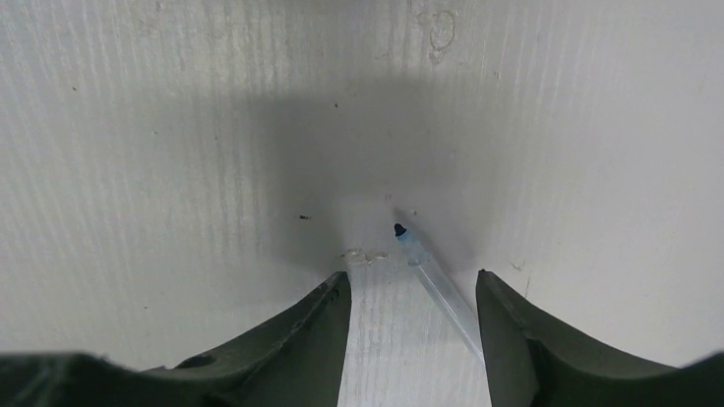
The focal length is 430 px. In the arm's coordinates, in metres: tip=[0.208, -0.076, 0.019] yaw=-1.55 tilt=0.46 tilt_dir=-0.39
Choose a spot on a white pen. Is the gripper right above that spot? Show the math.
White pen: pixel (433, 277)
Spot straight below the gripper: (410, 263)
Offset right in the picture ~ 0.009 m
Offset up in the picture ~ -0.007 m
Picture right, in the arm's axes = (cos(yaw), sin(yaw)) = (cos(-1.55), sin(-1.55)) = (0.021, -1.000)
Picture up, in the arm's axes = (-sin(yaw), cos(yaw)) = (1.000, 0.021)
Move = offset right * picture right + offset up * picture up = 0.009 * (0.021, -1.000) + (-0.007) * (1.000, 0.021) = (-0.007, -0.009) m
Target = tip + move = (0.208, -0.076) + (-0.007, -0.009) = (0.201, -0.085) m
Distance to move = sqrt((-0.007)**2 + (-0.009)**2) = 0.011 m
Lined up (within 0.02 m)? 0.011 < 0.02, so yes
